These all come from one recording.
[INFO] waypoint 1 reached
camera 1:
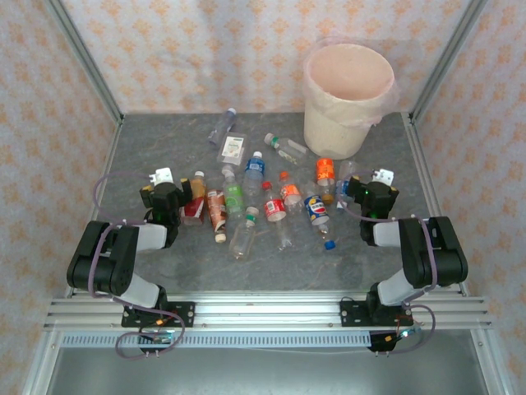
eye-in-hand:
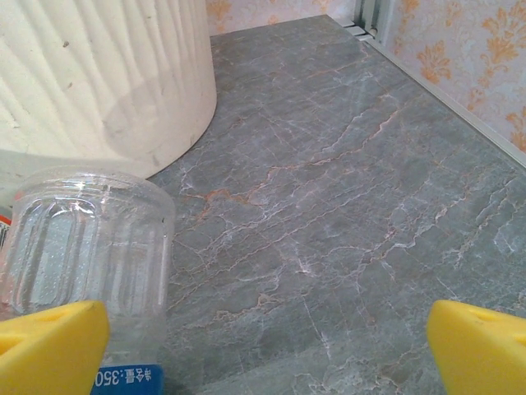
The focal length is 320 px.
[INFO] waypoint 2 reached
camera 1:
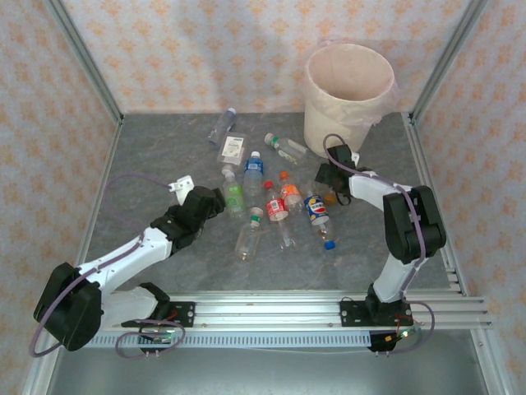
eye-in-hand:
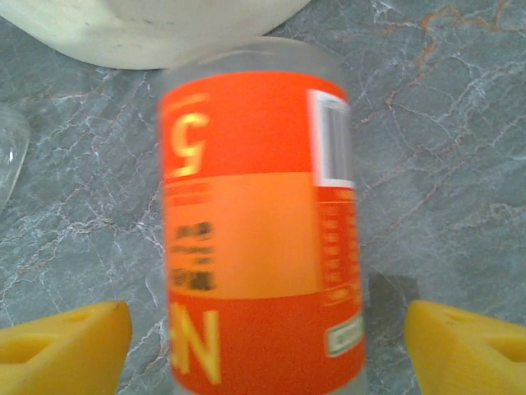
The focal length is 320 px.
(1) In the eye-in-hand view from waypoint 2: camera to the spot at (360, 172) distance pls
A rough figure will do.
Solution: Roughly 131 mm from the viewpoint.
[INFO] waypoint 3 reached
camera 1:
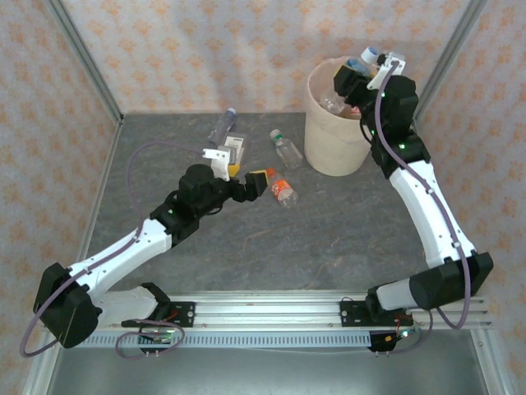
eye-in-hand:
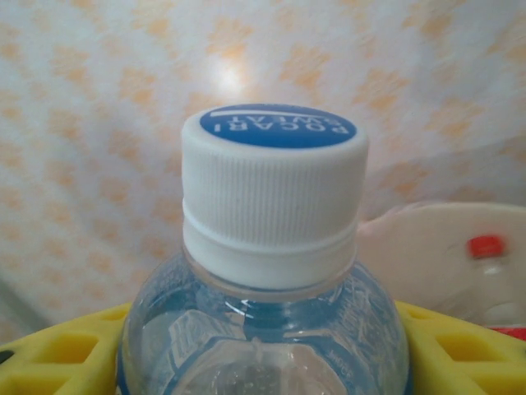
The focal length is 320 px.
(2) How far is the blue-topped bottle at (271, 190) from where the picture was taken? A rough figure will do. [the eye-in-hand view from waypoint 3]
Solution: I'd estimate 60 mm.
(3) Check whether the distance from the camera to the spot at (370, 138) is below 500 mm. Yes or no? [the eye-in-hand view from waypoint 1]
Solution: Yes.
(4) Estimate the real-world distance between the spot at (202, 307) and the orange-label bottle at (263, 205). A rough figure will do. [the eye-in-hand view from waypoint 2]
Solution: roughly 29 mm
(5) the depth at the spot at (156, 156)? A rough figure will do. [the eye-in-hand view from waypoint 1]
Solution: 225 mm.
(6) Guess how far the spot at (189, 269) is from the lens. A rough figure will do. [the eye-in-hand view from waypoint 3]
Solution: I'd say 75 mm.
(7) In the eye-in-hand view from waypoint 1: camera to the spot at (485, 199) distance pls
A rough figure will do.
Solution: Its depth is about 204 mm.
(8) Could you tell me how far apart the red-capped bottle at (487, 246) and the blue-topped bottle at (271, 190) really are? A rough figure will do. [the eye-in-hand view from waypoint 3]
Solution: About 322 mm.
